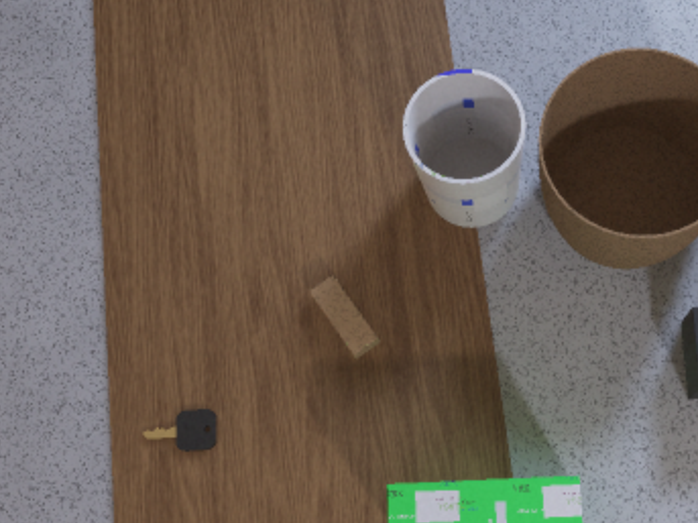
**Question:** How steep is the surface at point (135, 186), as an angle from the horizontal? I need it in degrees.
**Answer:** 0

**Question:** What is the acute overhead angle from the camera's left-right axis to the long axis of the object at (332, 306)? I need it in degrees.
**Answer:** 56

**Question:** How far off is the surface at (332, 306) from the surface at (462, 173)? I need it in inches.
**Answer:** 5

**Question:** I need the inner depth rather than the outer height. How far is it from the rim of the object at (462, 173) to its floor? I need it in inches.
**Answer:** 4

